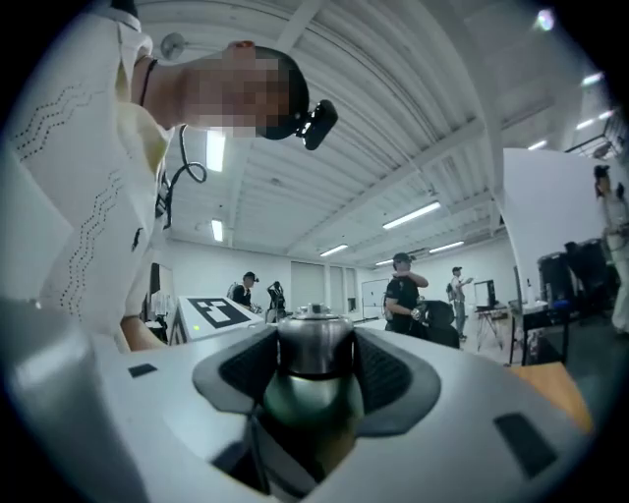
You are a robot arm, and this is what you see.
Q1. 4 cm — is the lid near 315,344 closer than that to the camera? Yes or no?
A1. no

Q2. From where this photo was taken, how far away is the point at 323,378? [centimeters] Use a full sentence.
A2. The point at 323,378 lies at roughly 7 cm from the camera.

Q3. I'd like the distance from the camera to the point at 400,264. [centimeters] Use a full sentence.
A3. The distance from the camera to the point at 400,264 is 151 cm.

Q4. How far does the camera sit from the point at 318,300? [centimeters] Use a full sentence.
A4. From the lens, the point at 318,300 is about 463 cm away.

Q5. What distance separates the point at 337,319 from the camera? [centimeters] Use a full sentence.
A5. From where the picture was taken, the point at 337,319 is about 9 cm away.

Q6. How distant is the point at 400,264 from the point at 318,300? [centimeters] Use a full sentence.
A6. From the point at 318,300 to the point at 400,264 it is 353 cm.

